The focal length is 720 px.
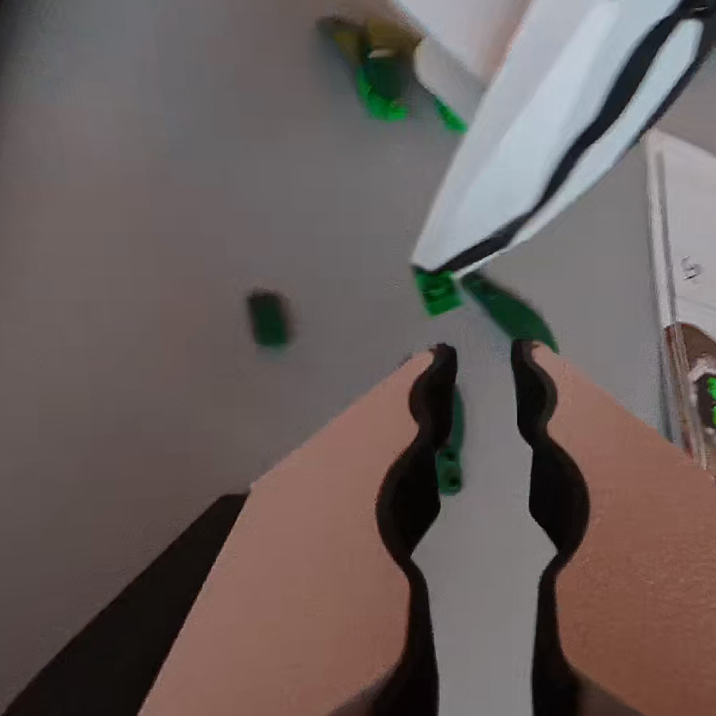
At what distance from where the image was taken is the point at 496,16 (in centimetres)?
16.0

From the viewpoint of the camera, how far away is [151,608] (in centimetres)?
8.3

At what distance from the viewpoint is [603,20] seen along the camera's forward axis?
0.456 feet

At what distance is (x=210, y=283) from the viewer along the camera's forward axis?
9.11 inches

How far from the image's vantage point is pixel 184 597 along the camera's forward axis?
83 mm

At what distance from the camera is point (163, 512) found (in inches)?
7.72

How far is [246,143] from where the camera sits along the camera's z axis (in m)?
0.26

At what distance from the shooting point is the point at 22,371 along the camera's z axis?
204mm

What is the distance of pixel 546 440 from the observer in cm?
10.1
